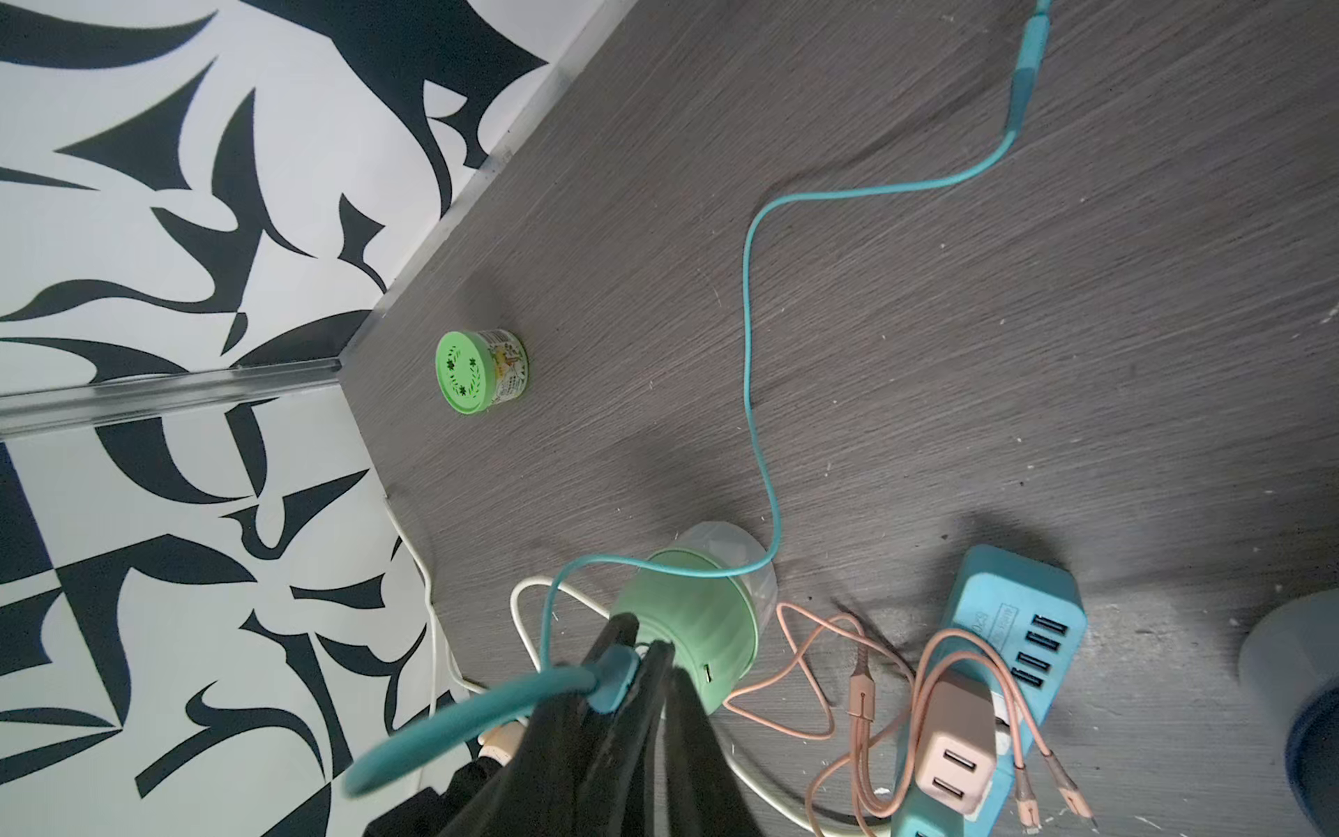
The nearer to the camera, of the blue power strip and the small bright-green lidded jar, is the blue power strip.
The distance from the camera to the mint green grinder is 0.255 meters.
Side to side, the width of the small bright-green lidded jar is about 0.084 meters.
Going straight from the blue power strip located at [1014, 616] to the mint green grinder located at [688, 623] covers 0.164 meters.
